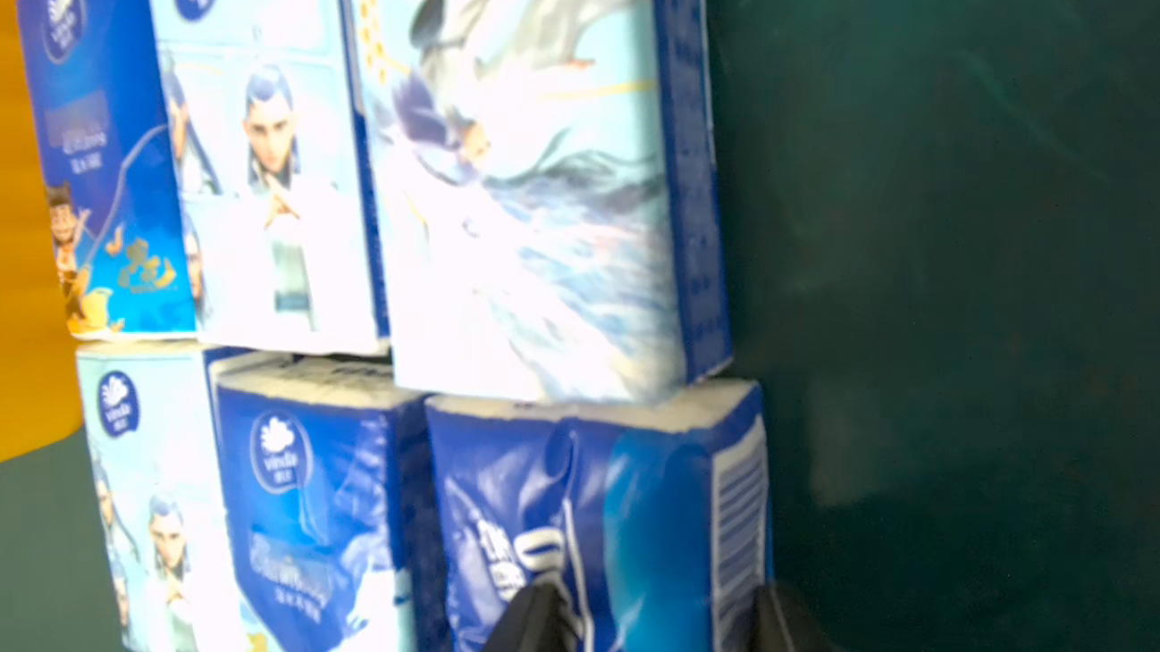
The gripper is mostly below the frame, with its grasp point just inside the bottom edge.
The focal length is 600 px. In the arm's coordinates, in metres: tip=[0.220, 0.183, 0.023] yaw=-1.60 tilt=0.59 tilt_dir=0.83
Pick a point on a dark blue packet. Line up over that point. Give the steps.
Dark blue packet: at (655, 549)
Where the gripper would land: (633, 633)
Gap right in the picture ≈ 0.009 m
Gap up in the picture ≈ 0.021 m
Picture right, in the arm's axes = (cos(yaw), sin(yaw)) = (cos(-1.60), sin(-1.60)) = (-0.029, -1.000)
Picture up, in the arm's axes = (-sin(yaw), cos(yaw)) = (1.000, -0.029)
Move = gap right · picture right + gap up · picture up = 0.009 · (-0.029, -1.000) + 0.021 · (1.000, -0.029) = (0.021, -0.010) m
Target = tip + move = (0.220, 0.183) + (0.021, -0.010) = (0.241, 0.173) m
Distance to move = √(0.021² + (-0.010)²) = 0.023 m
Lined up to begin with (within 0.02 m)? 0.023 ≥ 0.02, so no
